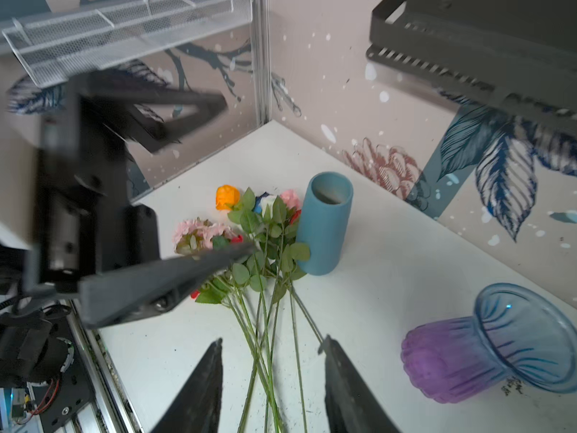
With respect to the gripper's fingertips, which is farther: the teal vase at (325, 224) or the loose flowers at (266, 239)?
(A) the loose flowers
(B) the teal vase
A
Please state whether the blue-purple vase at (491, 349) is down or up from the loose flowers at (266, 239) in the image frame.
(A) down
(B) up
A
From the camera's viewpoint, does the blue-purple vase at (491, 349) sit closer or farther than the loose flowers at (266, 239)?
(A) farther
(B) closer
B
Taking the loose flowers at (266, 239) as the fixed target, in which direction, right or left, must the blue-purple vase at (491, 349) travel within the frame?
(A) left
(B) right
A
